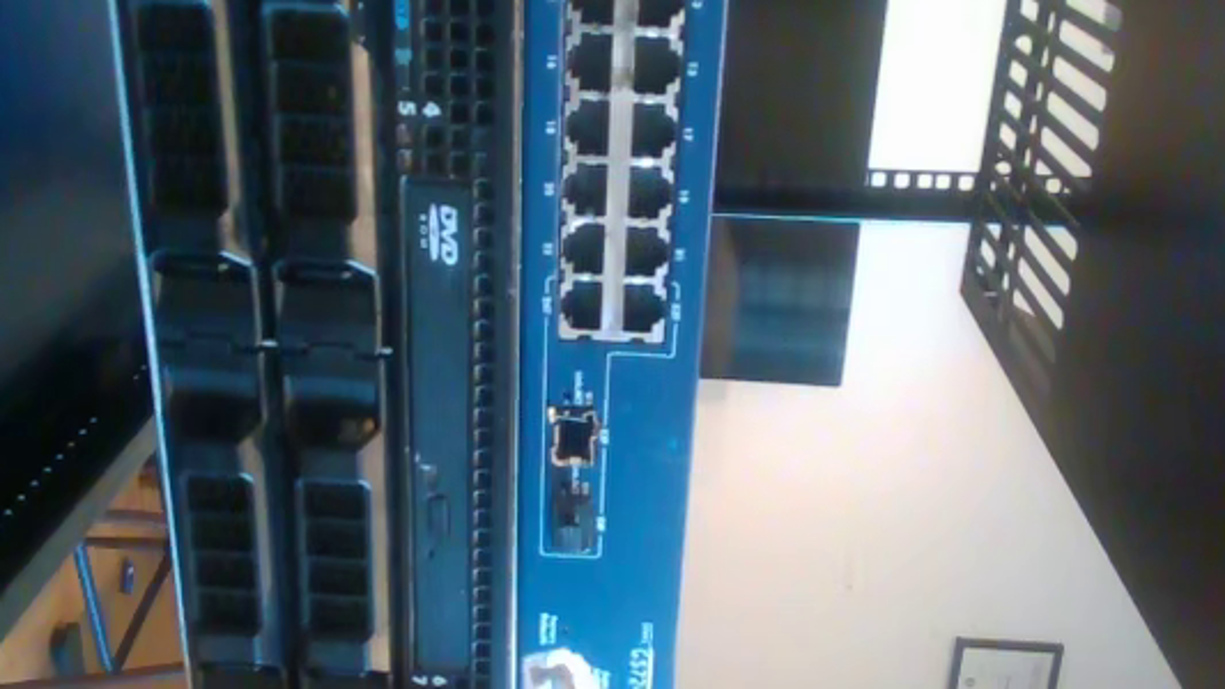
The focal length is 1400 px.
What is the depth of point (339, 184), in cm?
30.8
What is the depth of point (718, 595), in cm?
323.7
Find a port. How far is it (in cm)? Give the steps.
Pixel: (575, 423)
Edge pixels: (574, 407), (574, 465)
Size in the image = 465 − 407 = 58 px
Real size ≈ 1.5 cm
Depth = focal length × real size / size in the image = 1400 × 1.5 / 58 = 36.2 cm
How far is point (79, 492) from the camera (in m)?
0.537
